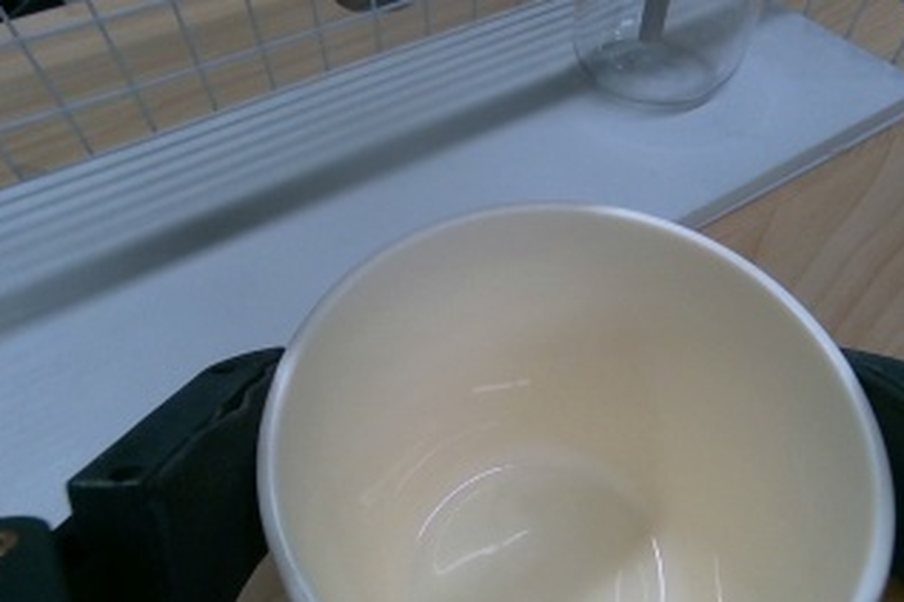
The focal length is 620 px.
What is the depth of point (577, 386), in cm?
12.4
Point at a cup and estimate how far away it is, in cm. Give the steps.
Pixel: (660, 49)
Endpoints: (577, 54), (742, 54)
Apparent size = 742 - 577 = 165 px
True size: about 6.4 cm
Distance from the camera = focal length * true size / apparent size = 620 * 6.4 / 165 = 24.0 cm
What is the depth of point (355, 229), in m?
0.217
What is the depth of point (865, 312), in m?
0.217
